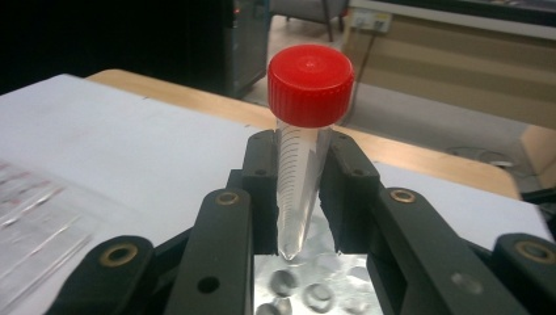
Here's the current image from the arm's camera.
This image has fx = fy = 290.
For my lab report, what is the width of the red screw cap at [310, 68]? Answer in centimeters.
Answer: 1.9
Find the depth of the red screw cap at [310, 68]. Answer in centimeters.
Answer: 6.3
